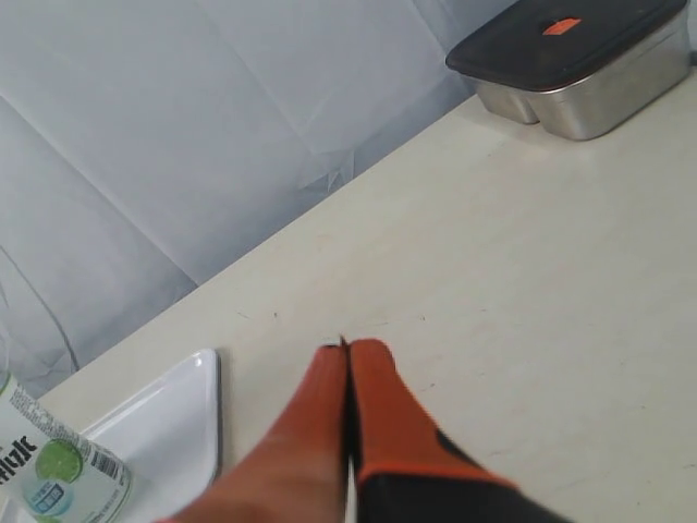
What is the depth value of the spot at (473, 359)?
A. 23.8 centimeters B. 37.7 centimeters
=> B.
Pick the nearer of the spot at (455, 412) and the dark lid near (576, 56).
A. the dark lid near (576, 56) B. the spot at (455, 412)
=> B.
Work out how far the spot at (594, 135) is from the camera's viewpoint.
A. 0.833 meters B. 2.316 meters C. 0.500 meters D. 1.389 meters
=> C.
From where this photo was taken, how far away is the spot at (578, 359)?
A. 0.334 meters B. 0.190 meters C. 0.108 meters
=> A.
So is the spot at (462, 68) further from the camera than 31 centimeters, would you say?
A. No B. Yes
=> B.
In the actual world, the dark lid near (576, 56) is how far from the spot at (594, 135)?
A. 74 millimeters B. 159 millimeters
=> A.
